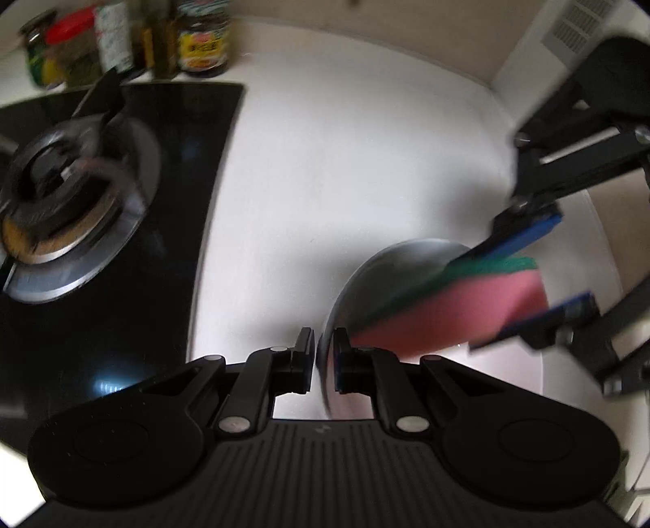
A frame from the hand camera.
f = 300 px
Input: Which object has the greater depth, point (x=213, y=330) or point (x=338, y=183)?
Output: I'd go with point (x=338, y=183).
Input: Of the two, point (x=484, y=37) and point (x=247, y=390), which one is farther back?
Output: Looks like point (x=484, y=37).
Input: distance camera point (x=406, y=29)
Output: Its depth is about 0.313 m.
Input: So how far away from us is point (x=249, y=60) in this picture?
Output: About 0.340 m from the camera.
